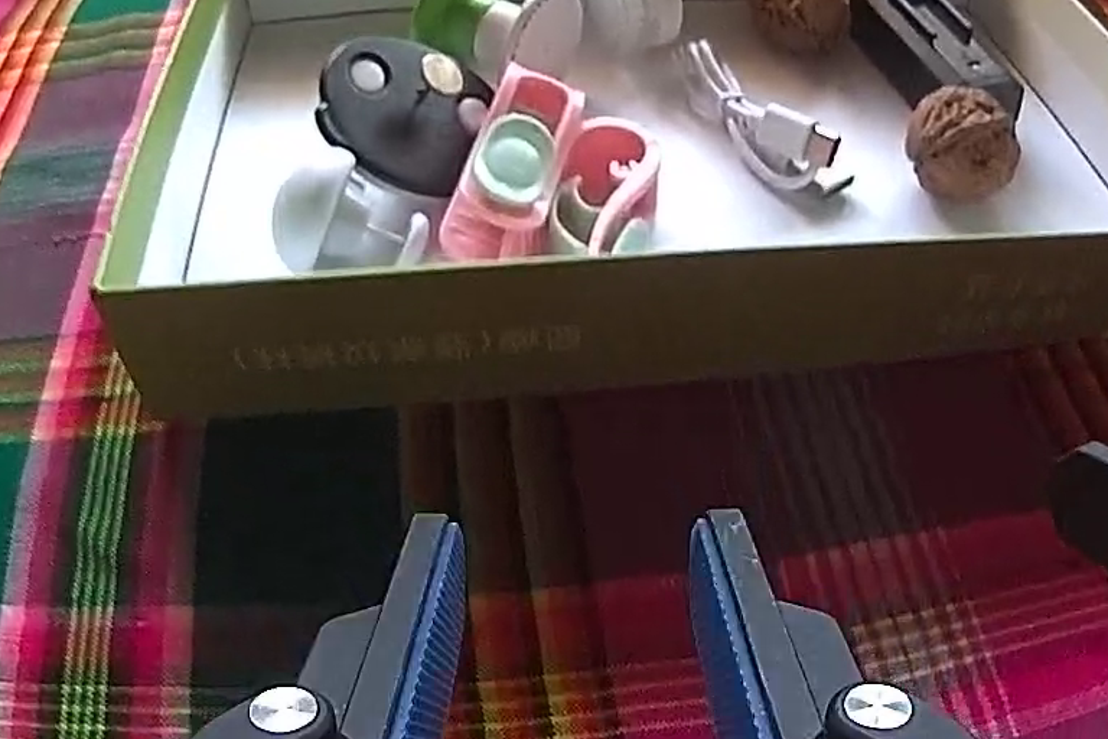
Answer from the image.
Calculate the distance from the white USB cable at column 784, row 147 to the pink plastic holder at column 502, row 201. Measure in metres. 0.075 metres
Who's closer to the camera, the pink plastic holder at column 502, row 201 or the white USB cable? the pink plastic holder
